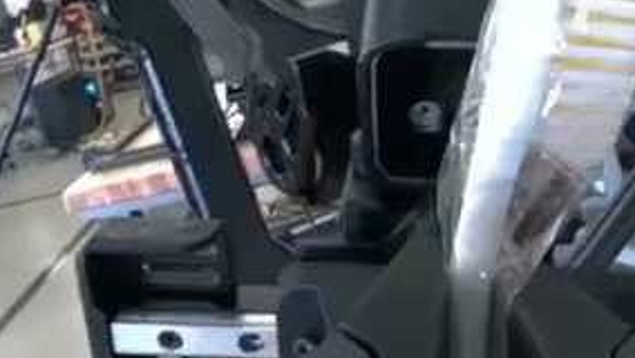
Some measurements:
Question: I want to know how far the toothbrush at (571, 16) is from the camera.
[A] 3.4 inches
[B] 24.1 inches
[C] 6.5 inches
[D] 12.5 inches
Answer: [A] 3.4 inches

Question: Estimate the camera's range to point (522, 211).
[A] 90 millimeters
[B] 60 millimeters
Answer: [A] 90 millimeters

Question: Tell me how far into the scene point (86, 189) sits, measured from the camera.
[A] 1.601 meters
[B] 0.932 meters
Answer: [A] 1.601 meters

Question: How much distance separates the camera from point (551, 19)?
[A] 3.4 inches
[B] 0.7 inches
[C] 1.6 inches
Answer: [A] 3.4 inches

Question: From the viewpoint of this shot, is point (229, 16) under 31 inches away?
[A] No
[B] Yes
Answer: [B] Yes

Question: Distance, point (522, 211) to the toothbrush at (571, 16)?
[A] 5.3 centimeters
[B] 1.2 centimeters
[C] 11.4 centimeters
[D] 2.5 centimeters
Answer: [D] 2.5 centimeters

